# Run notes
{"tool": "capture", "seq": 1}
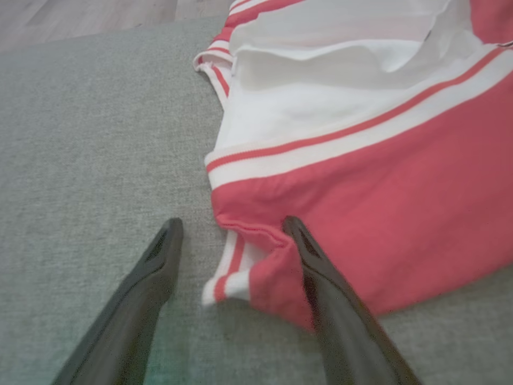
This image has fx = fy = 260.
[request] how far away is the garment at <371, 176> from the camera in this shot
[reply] 10.5 centimeters
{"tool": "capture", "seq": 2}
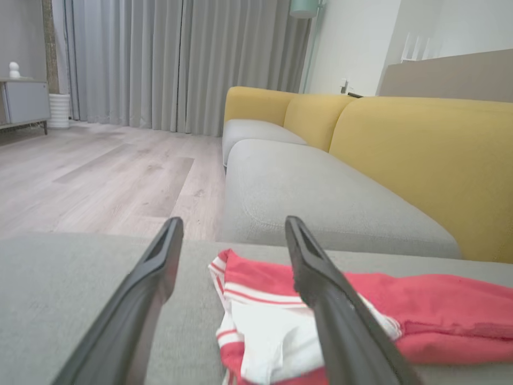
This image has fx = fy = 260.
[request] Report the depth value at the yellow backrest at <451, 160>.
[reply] 80.3 centimeters
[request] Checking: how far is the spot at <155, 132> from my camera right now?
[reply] 318.7 centimeters
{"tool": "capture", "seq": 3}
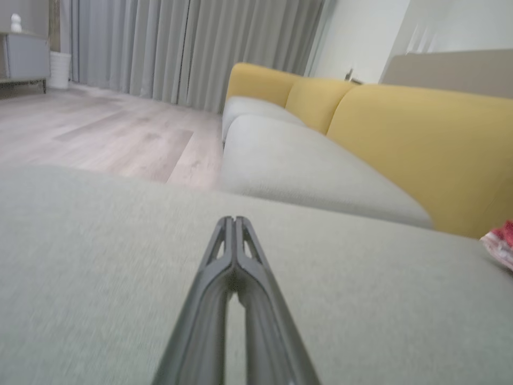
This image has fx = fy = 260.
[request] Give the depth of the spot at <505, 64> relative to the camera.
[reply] 102.7 centimeters
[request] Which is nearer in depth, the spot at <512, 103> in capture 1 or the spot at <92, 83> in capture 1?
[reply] The spot at <512, 103> in capture 1
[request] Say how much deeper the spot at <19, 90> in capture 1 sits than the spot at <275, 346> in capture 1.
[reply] 8.7 centimeters
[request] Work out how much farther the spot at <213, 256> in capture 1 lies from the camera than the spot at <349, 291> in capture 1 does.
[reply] 2.3 centimeters
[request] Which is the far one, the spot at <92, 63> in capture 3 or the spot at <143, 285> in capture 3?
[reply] The spot at <92, 63> in capture 3
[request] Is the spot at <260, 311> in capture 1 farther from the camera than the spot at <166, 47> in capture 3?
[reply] No
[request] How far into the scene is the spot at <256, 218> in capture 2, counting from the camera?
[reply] 59.6 centimeters
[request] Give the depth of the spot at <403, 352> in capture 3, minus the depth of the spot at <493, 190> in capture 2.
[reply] -45.6 centimeters
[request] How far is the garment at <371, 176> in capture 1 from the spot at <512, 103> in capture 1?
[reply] 6.9 centimeters
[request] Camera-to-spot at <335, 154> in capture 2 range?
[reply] 155.6 centimeters
